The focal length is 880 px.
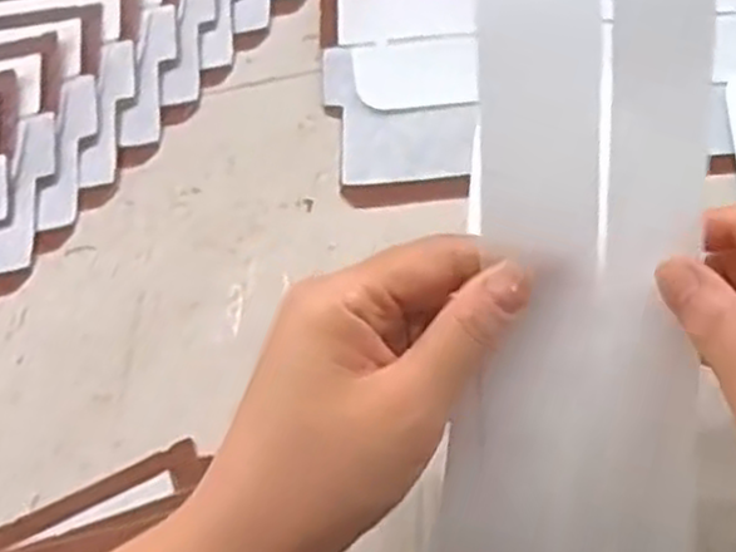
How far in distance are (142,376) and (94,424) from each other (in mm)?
24

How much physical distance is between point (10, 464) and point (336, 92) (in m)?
0.203

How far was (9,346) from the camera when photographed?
0.419m

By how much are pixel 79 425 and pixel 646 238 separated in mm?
250

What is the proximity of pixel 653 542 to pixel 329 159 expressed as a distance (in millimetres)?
227

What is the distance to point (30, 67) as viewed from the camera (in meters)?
0.458

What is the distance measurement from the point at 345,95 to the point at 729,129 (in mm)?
182

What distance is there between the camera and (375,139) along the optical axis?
419 mm

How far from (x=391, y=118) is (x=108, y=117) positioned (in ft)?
0.428

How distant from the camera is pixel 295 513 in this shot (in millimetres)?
237

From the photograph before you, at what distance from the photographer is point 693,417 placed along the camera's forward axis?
0.269 m

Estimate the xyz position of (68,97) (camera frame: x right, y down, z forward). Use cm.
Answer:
(-13.2, -8.4, 45.4)

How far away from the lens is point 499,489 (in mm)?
275

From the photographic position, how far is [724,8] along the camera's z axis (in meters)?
0.396

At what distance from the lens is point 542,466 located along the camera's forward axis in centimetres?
27.2

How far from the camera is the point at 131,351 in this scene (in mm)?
407

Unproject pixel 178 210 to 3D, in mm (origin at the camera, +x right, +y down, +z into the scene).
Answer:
(-79, -30, 426)

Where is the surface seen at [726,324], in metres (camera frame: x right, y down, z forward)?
(0.102, 0.014, 0.235)
